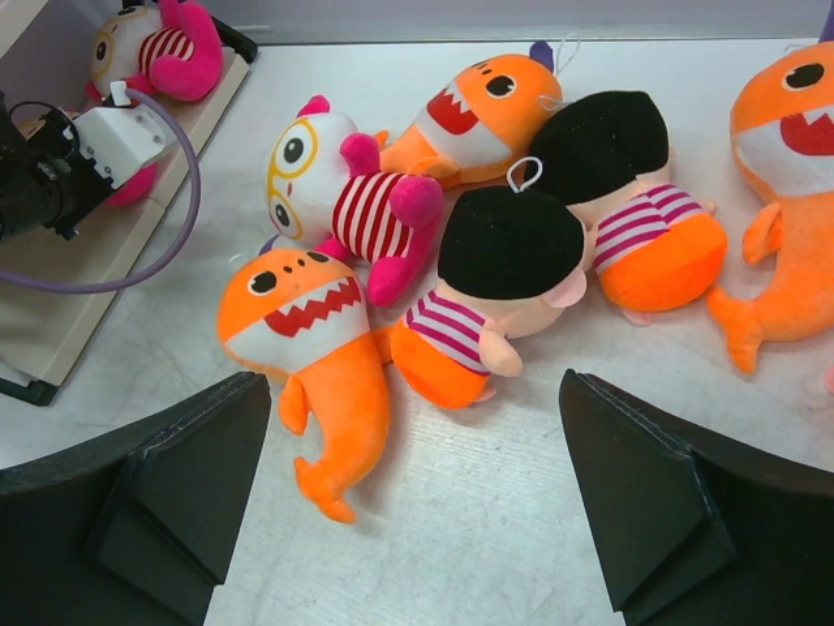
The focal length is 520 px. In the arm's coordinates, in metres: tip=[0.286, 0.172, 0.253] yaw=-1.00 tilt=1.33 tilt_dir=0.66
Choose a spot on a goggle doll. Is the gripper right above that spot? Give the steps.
Goggle doll: pixel (332, 189)
Spot straight below the gripper: (524, 484)
Error right in the picture ~ -0.130 m
Error up in the picture ~ 0.234 m
Picture right, in the arm's axes = (cos(yaw), sin(yaw)) = (cos(-1.00), sin(-1.00)) = (0.540, -0.841)
Picture up, in the arm's axes = (-sin(yaw), cos(yaw)) = (0.841, 0.540)
Move = error right * picture right + error up * picture up = -0.130 * (0.540, -0.841) + 0.234 * (0.841, 0.540) = (0.127, 0.236) m
New position = tip + move = (0.286, 0.172) + (0.127, 0.236) = (0.413, 0.408) m
Length of the move = sqrt(0.127**2 + 0.236**2) = 0.268 m
Lined up (within 0.02 m)? 0.268 >= 0.02, so no
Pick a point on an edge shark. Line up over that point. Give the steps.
Edge shark: pixel (789, 171)
Spot straight below the gripper: (524, 484)
Error right in the picture ~ 0.201 m
Error up in the picture ~ 0.185 m
Picture right, in the arm's axes = (cos(yaw), sin(yaw)) = (cos(-1.00), sin(-1.00)) = (0.540, -0.841)
Picture up, in the arm's axes = (-sin(yaw), cos(yaw)) = (0.841, 0.540)
Move = error right * picture right + error up * picture up = 0.201 * (0.540, -0.841) + 0.185 * (0.841, 0.540) = (0.264, -0.069) m
New position = tip + move = (0.286, 0.172) + (0.264, -0.069) = (0.550, 0.103) m
Length of the move = sqrt(0.264**2 + (-0.069)**2) = 0.273 m
Lined up already (within 0.02 m)? 0.273 >= 0.02, so no
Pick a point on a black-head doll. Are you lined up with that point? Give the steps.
Black-head doll: pixel (502, 261)
Spot straight below the gripper: (524, 484)
Error right in the picture ~ 0.010 m (measured in the arm's xy plane; from this camera angle, the point appears left of the landing spot)
Error up in the picture ~ 0.125 m
Picture right, in the arm's axes = (cos(yaw), sin(yaw)) = (cos(-1.00), sin(-1.00)) = (0.540, -0.841)
Picture up, in the arm's axes = (-sin(yaw), cos(yaw)) = (0.841, 0.540)
Move = error right * picture right + error up * picture up = 0.010 * (0.540, -0.841) + 0.125 * (0.841, 0.540) = (0.111, 0.059) m
New position = tip + move = (0.286, 0.172) + (0.111, 0.059) = (0.397, 0.231) m
Length of the move = sqrt(0.111**2 + 0.059**2) = 0.126 m
Lined up (within 0.02 m)? 0.126 >= 0.02, so no
